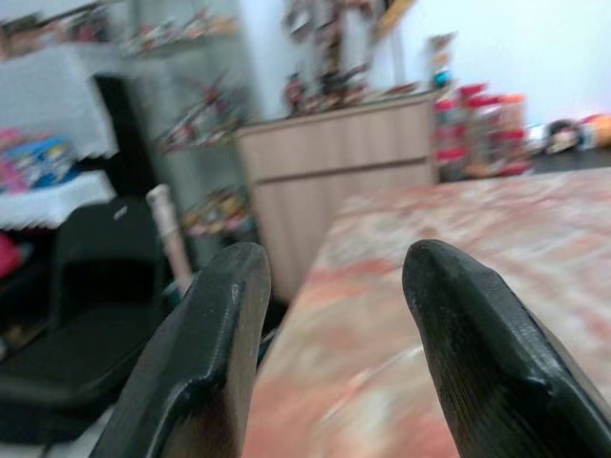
1. depth of the point at (396,402)
Measure in centimetres.
about 30.4 centimetres
2. How far into the scene is the point at (560,321), counting from the camera? Measure in centimetres.
about 36.1 centimetres
3. please estimate depth for the point at (360,348)
Measure in centimetres.
about 37.3 centimetres
4. Estimate depth: the point at (235,306). Measure in centimetres.
about 6.7 centimetres
5. What's the straight distance from the point at (500,325) over to the point at (560,321)? Measure in centimetres.
about 37.1 centimetres
